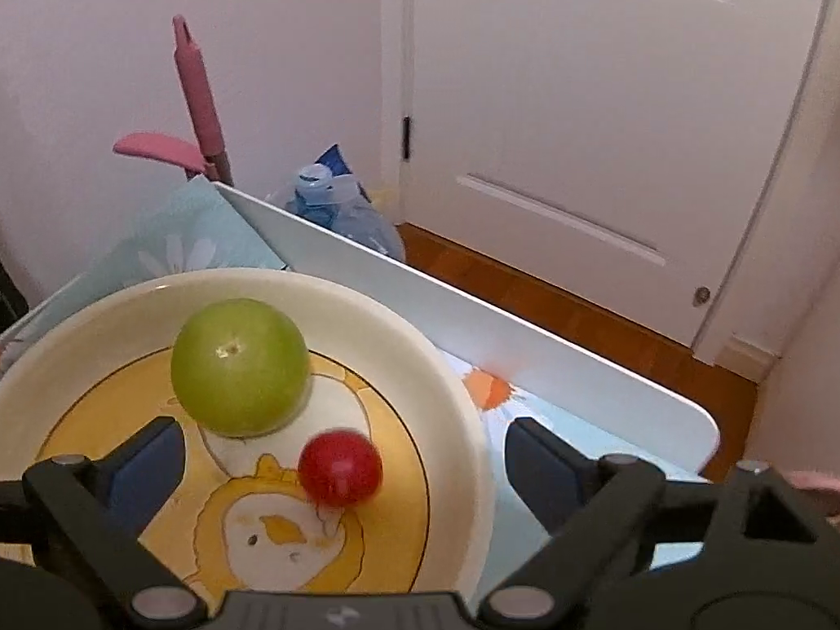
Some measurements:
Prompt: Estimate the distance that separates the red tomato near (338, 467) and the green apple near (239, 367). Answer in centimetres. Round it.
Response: Around 5 cm.

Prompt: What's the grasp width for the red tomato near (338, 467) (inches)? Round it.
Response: About 1 in across.

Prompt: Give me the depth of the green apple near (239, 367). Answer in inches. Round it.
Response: Approximately 8 in.

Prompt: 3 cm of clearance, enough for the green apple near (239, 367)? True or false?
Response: false

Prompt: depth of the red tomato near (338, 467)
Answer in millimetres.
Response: I'd estimate 203 mm.

